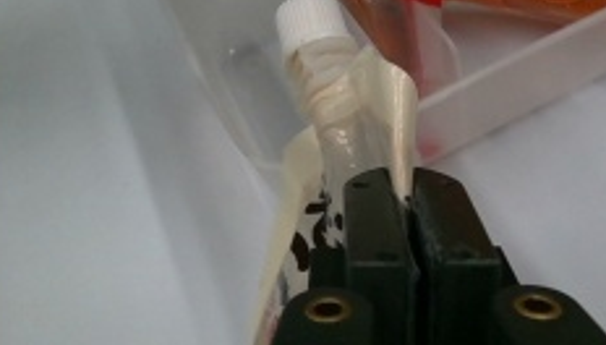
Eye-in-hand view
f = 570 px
Input: Tell me how far into the scene point [66, 218] sits, measured from the camera. In inches, please. Leave out the unit.
Output: 11.0
Input: Would point [327, 71] be farther from the viewpoint than point [3, 98]?
Output: no
Input: What's the difference between how far point [131, 43] is and how far point [544, 181] is from the camera? In inches, please. Leave out the unit.
Output: 4.4
Input: How far does point [3, 98] sit from point [131, 43]? In inches, please. Leave out the unit.
Output: 3.1
Input: Distance of point [338, 312] from the lens? In inches, please. Leave out the unit.
Output: 2.8
